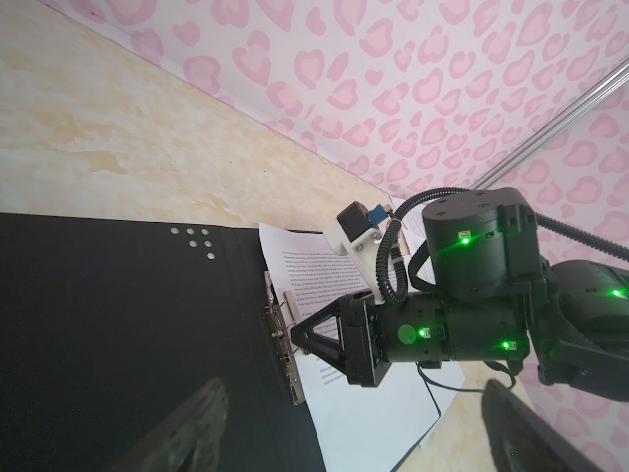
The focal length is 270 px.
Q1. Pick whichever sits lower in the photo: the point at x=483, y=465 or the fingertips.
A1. The point at x=483, y=465 is lower in the photo.

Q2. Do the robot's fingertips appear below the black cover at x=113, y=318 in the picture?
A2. Yes.

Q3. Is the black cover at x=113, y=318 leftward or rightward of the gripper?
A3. Hmm, left.

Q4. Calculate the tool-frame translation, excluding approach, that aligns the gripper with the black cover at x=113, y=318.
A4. Go 0.182 m left and 0.056 m down.

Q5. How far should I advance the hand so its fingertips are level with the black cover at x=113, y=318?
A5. 0.102 m from the fingertips.

